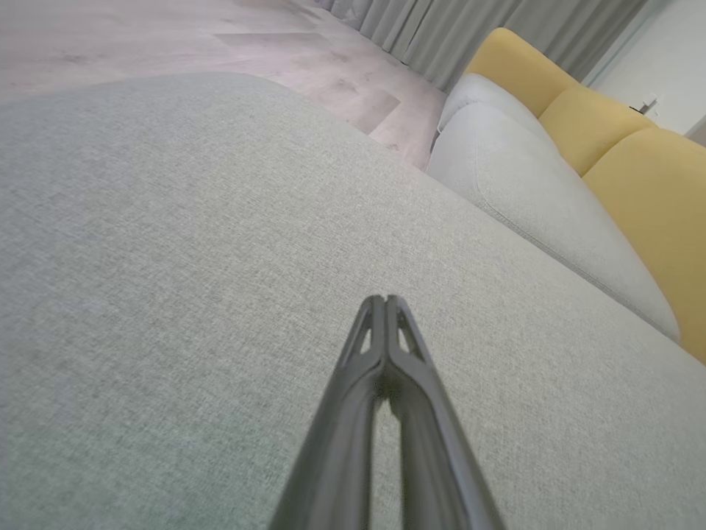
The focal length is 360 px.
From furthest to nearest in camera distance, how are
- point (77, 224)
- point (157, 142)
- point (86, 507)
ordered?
point (157, 142)
point (77, 224)
point (86, 507)

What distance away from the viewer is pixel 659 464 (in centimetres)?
22.3

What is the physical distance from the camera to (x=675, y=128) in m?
1.540

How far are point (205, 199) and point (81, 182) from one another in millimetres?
57

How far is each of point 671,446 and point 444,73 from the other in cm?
362.4

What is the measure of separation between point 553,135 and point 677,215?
1280mm

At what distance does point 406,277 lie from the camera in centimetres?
24.0

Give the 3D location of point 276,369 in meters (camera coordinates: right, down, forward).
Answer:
(-0.033, 0.046, 0.158)

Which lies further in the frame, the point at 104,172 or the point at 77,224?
the point at 104,172

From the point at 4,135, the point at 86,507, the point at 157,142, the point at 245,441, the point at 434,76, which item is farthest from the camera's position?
the point at 434,76

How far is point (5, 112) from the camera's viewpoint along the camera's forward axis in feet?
0.685

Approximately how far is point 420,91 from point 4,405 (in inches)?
119.12

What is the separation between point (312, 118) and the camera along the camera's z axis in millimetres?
389

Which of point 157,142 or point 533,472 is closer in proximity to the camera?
point 533,472

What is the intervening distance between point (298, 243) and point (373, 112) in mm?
1700

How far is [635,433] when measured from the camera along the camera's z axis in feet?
0.766

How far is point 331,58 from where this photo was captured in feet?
6.909

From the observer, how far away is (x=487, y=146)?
86.1 centimetres

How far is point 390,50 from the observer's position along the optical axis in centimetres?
329.3

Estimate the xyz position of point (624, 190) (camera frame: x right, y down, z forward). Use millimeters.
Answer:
(939, -261, 1159)

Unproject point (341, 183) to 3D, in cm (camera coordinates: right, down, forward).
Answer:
(-0.9, -6.5, 29.3)

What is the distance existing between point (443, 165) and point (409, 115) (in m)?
1.282
